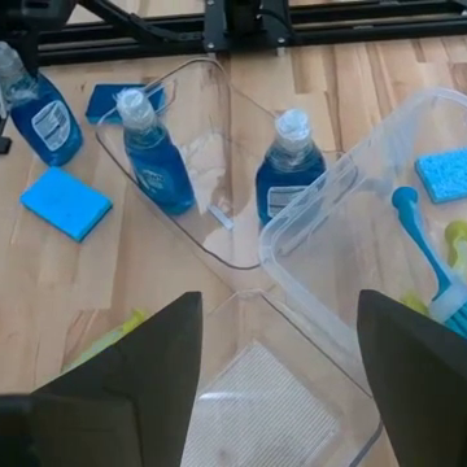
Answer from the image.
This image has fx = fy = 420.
Aiming the tool tip at the blue dish brush at pixel <462, 309> without moving forward requires 13.7cm right and 8.9cm down.
Only counting the approach direction, the blue dish brush at pixel <462, 309> is forward of the fingertip plane by 15.2cm.
